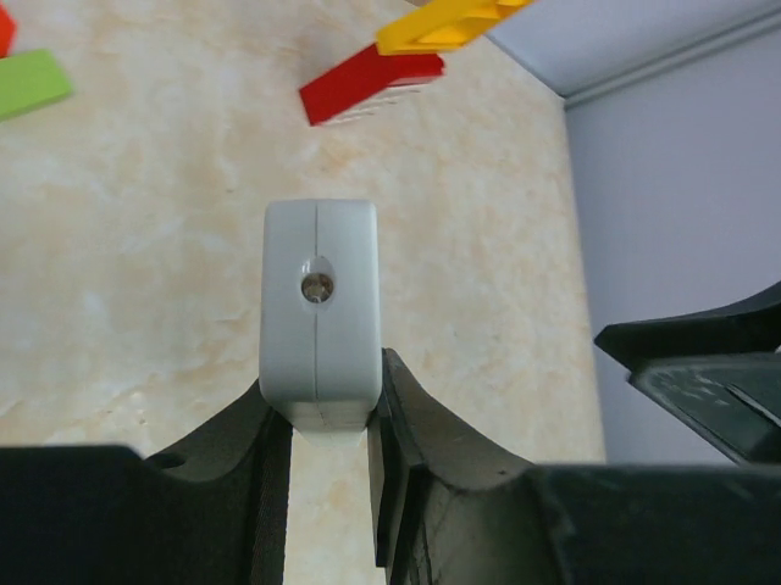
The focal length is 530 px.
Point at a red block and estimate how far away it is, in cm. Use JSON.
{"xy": [374, 76], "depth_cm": 38.7}
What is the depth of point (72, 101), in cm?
30.3
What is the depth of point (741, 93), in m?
0.744
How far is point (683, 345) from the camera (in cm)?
27.0
